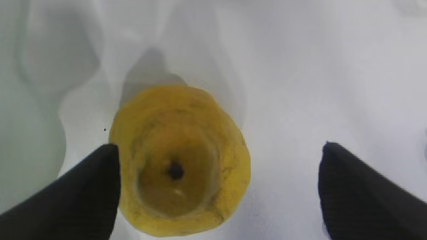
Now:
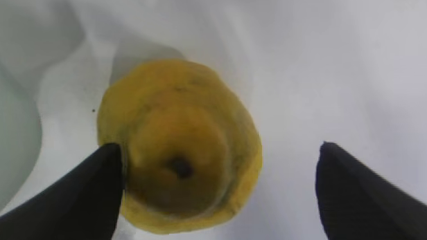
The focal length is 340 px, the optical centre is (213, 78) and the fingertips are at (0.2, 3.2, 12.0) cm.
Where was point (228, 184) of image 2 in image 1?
[216, 190]
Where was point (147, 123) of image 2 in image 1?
[150, 137]
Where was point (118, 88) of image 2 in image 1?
[126, 109]
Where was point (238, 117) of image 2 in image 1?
[229, 134]
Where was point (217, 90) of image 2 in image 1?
[212, 111]
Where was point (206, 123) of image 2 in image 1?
[200, 136]
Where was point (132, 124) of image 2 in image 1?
[138, 138]
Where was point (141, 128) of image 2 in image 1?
[145, 142]
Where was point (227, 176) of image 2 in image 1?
[215, 180]
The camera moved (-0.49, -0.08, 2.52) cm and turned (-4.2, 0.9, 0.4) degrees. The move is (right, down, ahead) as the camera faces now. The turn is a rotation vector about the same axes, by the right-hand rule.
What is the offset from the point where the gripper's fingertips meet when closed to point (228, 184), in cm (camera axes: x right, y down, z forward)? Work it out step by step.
Match in image 1: (216, 190)
Lens distortion: small
With the camera's turn undone = (216, 190) rotated by (4.2, -0.9, -0.4) degrees = (211, 163)
Disparity in y = 163 - 184 = -21 px
Pixels from centre = 163 - 78 = 85 px
Depth = (focal length * move down - pixels from centre * move ahead) / disparity = (340 * (-0.08) - 85 * 2.52) / (-21) = (-27.2 - 214.2) / (-21) = -241.4 / (-21) = 11.5 cm
Right of the camera = (x - centre x) * depth / focal length = (228 - 213) * 11.5 / 340 = 0.5 cm
Down from the camera = (y - centre y) * depth / focal length = (184 - 78) * 11.5 / 340 = 3.6 cm
Offset = (right, down, depth) - fingertips = (0.5, 3.6, 11.5) - (0.2, 3.2, 12.0) = (0.3, 0.4, -0.5) cm
Would closing now pinch that exact spot? yes
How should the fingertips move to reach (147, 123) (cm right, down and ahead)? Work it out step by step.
Match in image 1: (150, 137)
Lens distortion: small
With the camera's turn undone = (150, 137) rotated by (4.2, -0.9, -0.4) degrees = (145, 112)
Disparity in y = 112 - 123 = -11 px
Pixels from centre = 112 - 78 = 34 px
Depth = (focal length * move down - pixels from centre * move ahead) / disparity = (340 * (-0.08) - 34 * 2.52) / (-11) = (-27.2 - 85.68) / (-11) = -112.88 / (-11) = 10.3 cm
Right of the camera = (x - centre x) * depth / focal length = (147 - 213) * 10.3 / 340 = -2.0 cm
Down from the camera = (y - centre y) * depth / focal length = (123 - 78) * 10.3 / 340 = 1.4 cm
Offset = (right, down, depth) - fingertips = (-2.0, 1.4, 10.3) - (0.2, 3.2, 12.0) = (-2.2, -1.8, -1.7) cm
Would closing now pinch that exact spot? no
